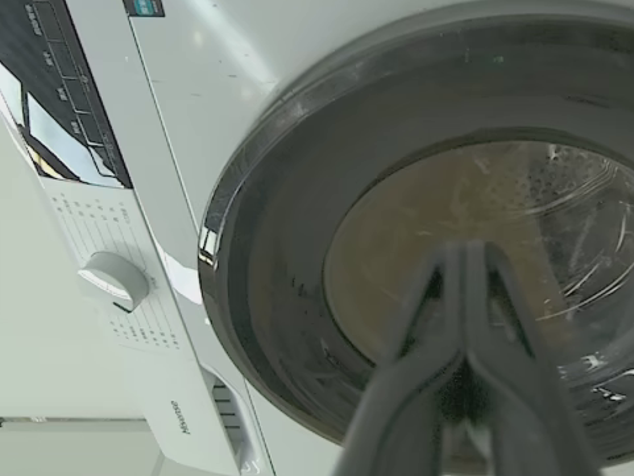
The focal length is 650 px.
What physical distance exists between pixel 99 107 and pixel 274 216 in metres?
0.141

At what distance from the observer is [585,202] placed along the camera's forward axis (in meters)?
0.491

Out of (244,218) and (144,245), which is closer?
(244,218)

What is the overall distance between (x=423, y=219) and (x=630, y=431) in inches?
11.69

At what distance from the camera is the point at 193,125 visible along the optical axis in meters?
0.475

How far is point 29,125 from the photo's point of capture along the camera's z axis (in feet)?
1.671

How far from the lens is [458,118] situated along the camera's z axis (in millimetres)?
398

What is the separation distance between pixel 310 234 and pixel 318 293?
0.247 feet

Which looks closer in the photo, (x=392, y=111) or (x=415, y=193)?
(x=392, y=111)

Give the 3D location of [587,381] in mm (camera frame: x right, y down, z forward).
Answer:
(257, 140, 595)

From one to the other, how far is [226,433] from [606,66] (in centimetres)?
55.0

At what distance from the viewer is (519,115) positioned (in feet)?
1.282

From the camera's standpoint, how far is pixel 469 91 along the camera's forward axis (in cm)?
37.8

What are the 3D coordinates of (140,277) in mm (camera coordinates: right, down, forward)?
(-146, 33, 594)

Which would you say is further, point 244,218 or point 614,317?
point 614,317

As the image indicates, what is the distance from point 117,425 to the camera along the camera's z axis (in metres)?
1.851

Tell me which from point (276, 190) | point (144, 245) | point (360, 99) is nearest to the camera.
point (360, 99)

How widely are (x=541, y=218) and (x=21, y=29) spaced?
1.278ft

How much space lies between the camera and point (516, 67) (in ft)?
1.172

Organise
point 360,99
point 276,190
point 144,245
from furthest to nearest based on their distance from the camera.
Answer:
point 144,245
point 276,190
point 360,99

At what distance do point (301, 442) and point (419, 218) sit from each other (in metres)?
0.321

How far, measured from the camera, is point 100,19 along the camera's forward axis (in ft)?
1.440

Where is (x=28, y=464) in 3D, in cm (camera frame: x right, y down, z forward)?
(-72.3, 57.7, 183.8)
